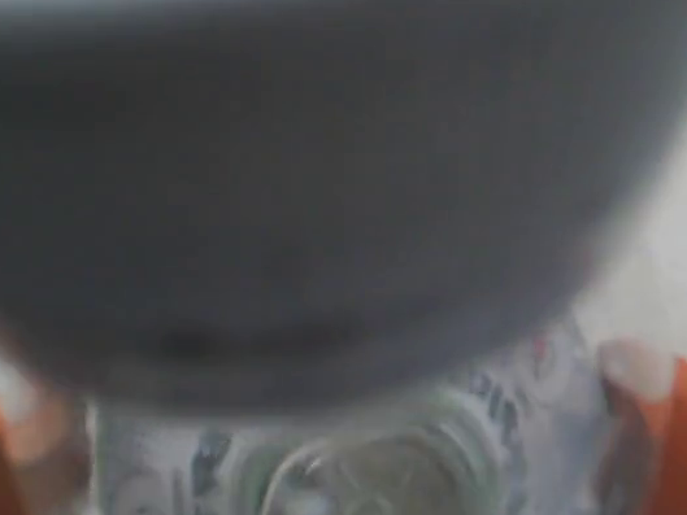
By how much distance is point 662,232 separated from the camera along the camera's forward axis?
26.2cm

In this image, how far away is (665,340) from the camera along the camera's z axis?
23.9 centimetres

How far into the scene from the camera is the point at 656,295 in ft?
0.814

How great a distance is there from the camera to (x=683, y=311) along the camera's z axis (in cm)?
24.4

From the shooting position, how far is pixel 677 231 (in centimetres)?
26.1
